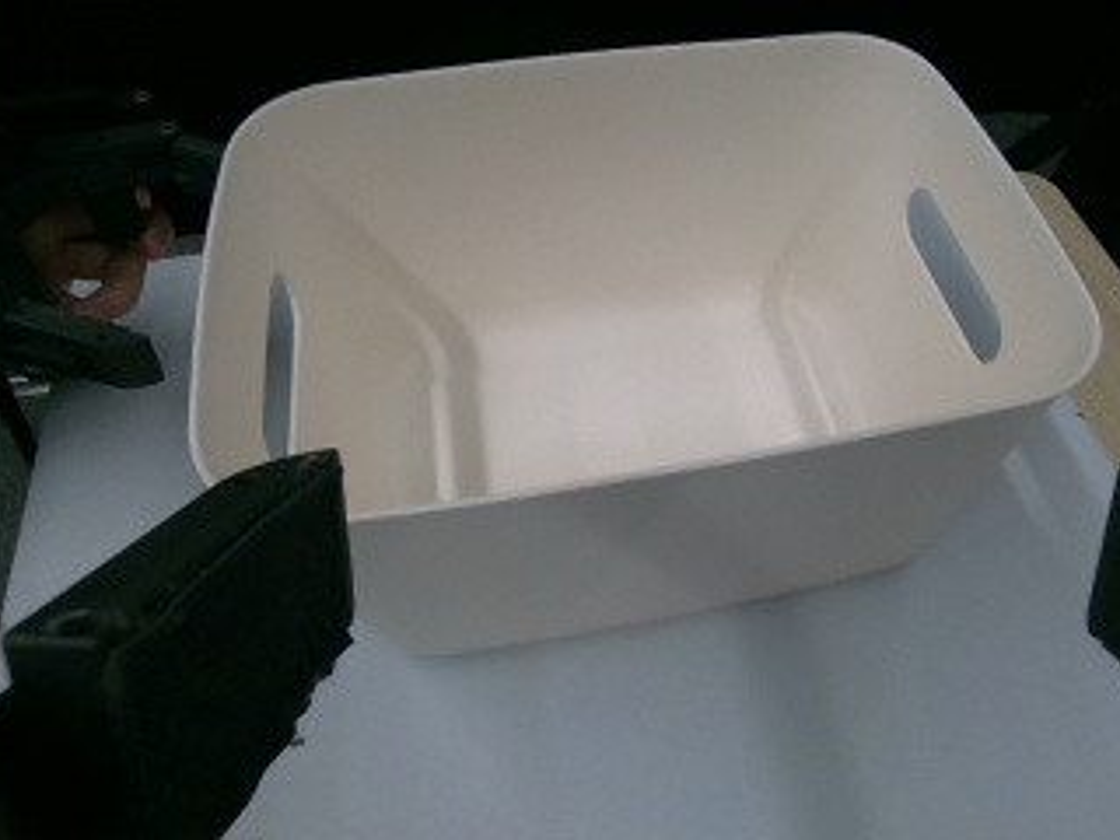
> Not the length, the width: how wide is the bin (centimeters)? Tell me briefly.
25.9 centimeters or so.
